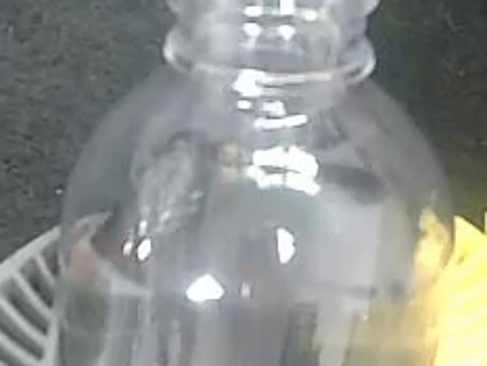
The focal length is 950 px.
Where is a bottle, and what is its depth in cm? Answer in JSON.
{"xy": [256, 241], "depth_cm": 9.4}
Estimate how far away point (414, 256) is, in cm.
10.0
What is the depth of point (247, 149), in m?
0.097
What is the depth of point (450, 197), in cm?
16.9
